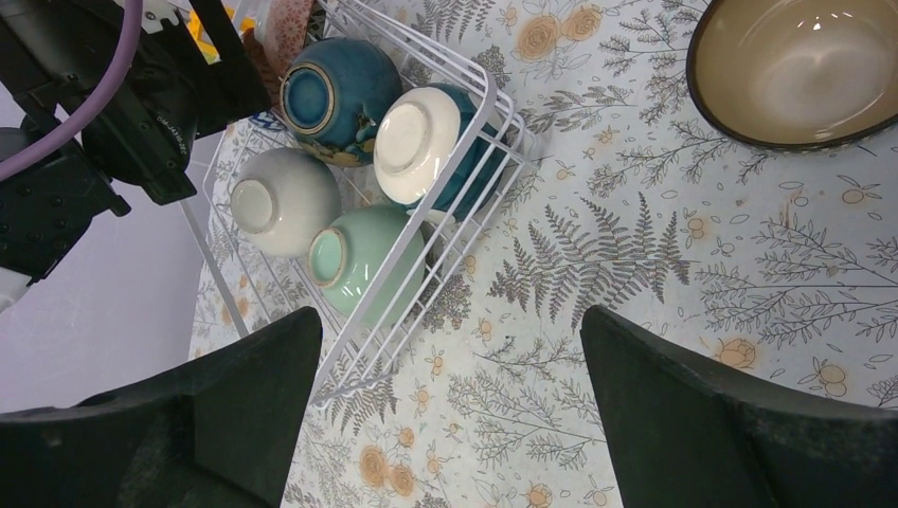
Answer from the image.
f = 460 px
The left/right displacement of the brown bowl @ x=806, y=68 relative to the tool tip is 8.0 in to the right.
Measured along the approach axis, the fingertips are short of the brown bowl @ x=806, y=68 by 6.6 in.
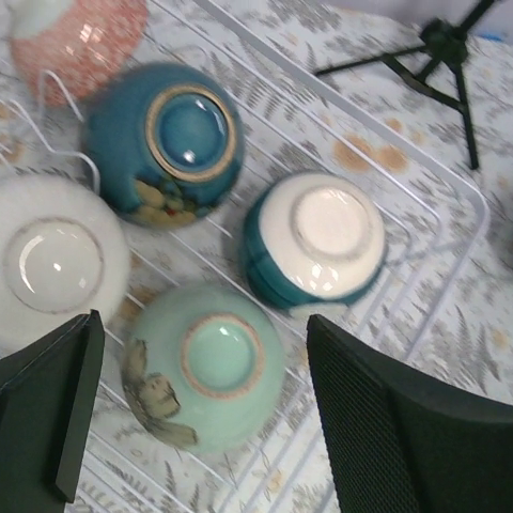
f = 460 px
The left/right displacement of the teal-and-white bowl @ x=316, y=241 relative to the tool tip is 2.9 in to the right.
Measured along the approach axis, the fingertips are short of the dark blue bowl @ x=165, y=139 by 6.3 in.
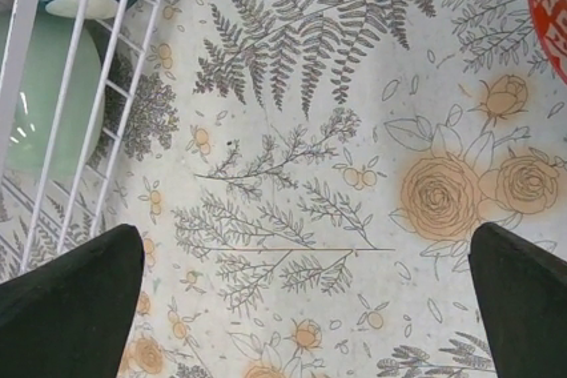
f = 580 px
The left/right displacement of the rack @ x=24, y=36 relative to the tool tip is 4.9 in to the left.
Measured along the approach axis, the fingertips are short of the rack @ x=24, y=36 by 4.8 in.
